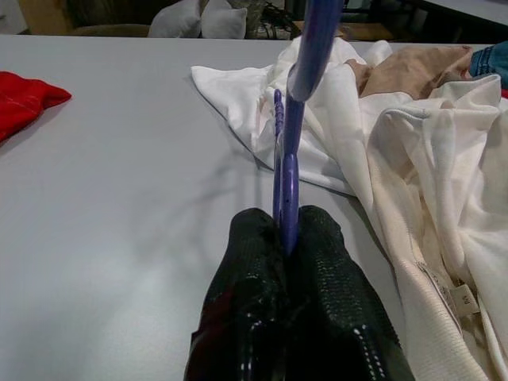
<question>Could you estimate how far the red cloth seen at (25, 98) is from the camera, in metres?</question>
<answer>~0.315 metres</answer>
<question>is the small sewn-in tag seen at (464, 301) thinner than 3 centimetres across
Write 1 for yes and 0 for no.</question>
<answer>1</answer>
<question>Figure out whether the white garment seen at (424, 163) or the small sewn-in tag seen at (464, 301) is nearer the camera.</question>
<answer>The small sewn-in tag</answer>
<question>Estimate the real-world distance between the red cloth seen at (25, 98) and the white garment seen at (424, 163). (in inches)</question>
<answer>~14.0 inches</answer>
